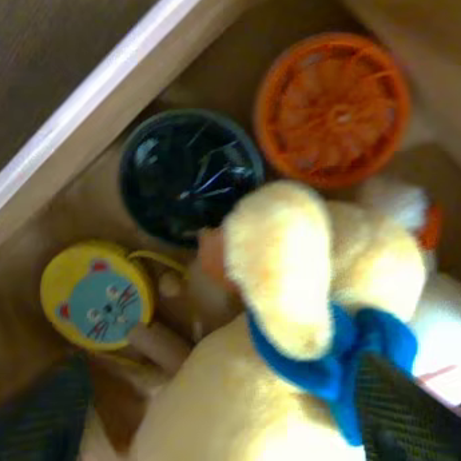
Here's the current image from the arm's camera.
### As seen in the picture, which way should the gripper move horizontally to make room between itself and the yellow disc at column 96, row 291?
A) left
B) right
B)

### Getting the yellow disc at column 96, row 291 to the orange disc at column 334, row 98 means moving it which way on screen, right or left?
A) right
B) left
A)

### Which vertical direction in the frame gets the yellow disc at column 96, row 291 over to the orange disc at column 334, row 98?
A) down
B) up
B)

